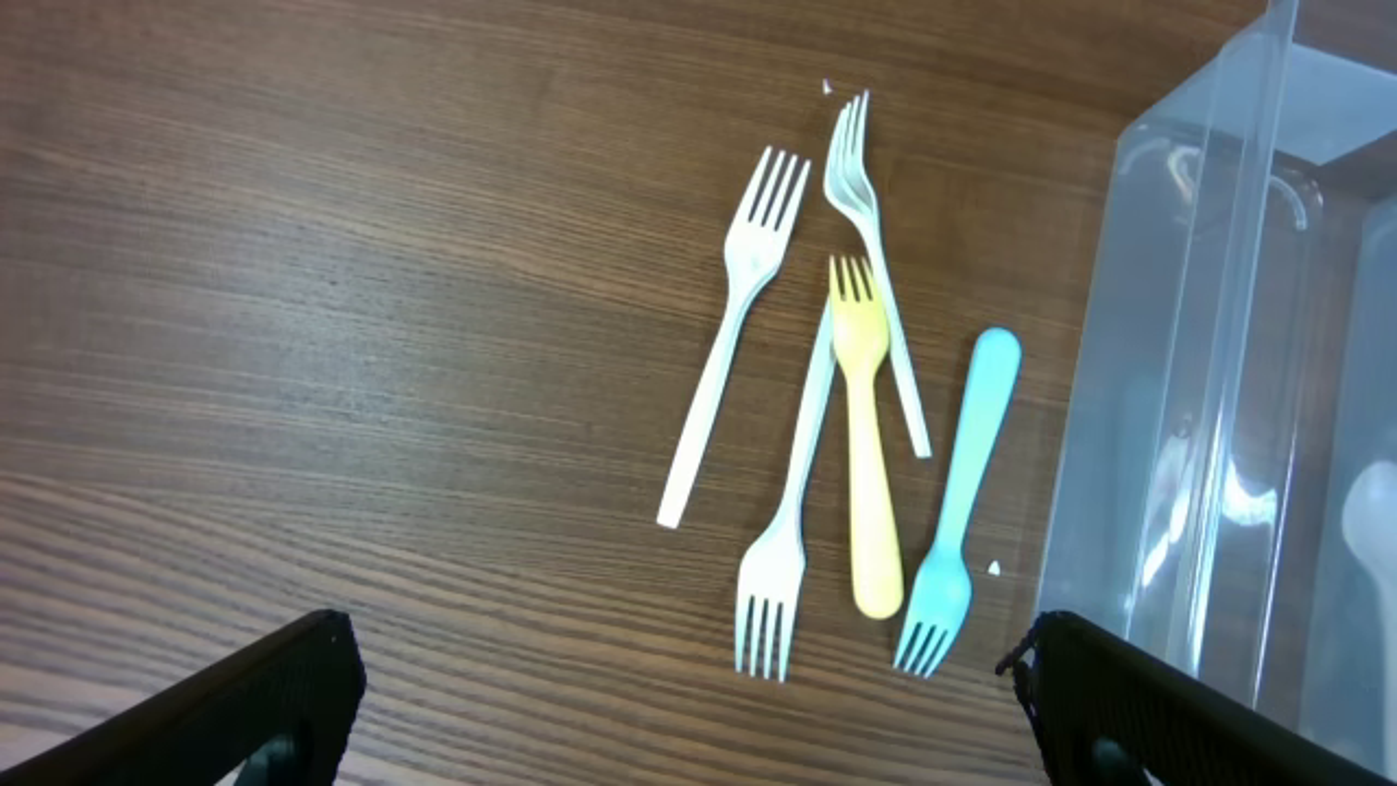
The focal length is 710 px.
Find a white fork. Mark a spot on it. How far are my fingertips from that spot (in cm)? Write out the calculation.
Where the fingertips would meet: pixel (691, 644), depth ≈ 9.5 cm
White fork: pixel (758, 236), depth ≈ 31.7 cm
Forward = object depth − fingertip depth = 31.7 − 9.5 = 22.2 cm
Right of the fingertips ≈ 2.8 cm
Down from the fingertips ≈ -10.4 cm
Distance = √(forward² + right² + down²) = √(22.2² + 2.8² + (-10.4)²) = 24.7 cm
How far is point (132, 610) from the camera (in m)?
0.279
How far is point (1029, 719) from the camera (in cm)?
29.7
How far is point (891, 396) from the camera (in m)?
0.316
